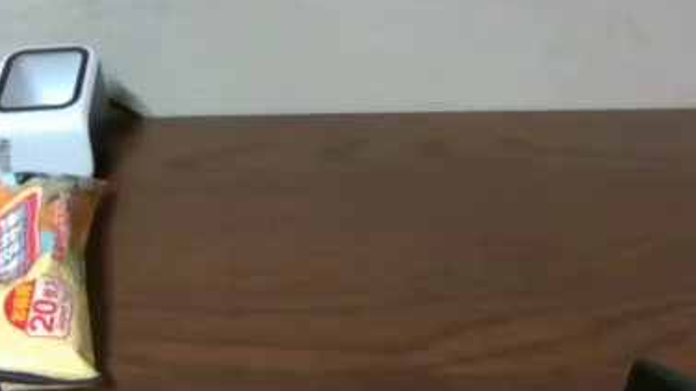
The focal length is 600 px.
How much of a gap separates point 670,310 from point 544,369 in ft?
0.318

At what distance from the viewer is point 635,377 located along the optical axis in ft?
0.310

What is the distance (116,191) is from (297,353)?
24.0cm

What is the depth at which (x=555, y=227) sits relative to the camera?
0.434 metres

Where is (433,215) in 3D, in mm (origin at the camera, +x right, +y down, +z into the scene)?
(61, 15, 447)

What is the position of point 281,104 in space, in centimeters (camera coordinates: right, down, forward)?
(-6.9, -9.2, 61.1)

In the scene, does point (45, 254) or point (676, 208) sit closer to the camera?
point (45, 254)

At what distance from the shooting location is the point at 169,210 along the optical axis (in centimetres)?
45.4

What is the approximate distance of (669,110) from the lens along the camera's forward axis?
62.4 cm

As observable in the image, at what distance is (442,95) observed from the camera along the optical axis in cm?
61.6

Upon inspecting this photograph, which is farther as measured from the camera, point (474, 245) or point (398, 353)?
point (474, 245)

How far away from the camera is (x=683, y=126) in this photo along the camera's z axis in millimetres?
587

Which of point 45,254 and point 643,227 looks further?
point 643,227

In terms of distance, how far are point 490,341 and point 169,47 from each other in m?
0.415

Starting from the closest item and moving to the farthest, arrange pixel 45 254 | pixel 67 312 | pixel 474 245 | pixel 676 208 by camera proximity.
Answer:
pixel 67 312, pixel 45 254, pixel 474 245, pixel 676 208

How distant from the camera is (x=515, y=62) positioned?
0.603 meters

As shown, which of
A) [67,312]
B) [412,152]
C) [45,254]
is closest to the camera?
[67,312]

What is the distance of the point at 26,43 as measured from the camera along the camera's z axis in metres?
0.566

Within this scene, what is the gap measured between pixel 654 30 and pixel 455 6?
193 millimetres

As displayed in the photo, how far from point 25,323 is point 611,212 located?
0.392 metres

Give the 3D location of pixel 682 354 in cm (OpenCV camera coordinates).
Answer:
(17.5, 8.4, 32.6)

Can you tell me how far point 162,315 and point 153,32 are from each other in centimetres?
32.5

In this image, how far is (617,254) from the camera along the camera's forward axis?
15.97 inches
